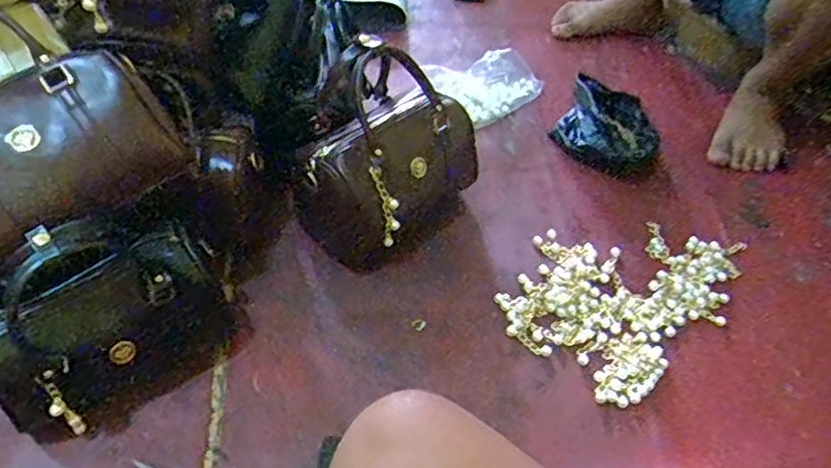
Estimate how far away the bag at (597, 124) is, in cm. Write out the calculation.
Edge pixels: (565, 113), (655, 158)
Actual size ≈ 15.2 cm
Size in pixels = √((655 − 565)² + (158 − 113)²) = 101 px
Focal length ≈ 660 px
Depth = focal length × actual size ÷ size in pixels = 660 × 15.2 ÷ 101 = 99.3 cm
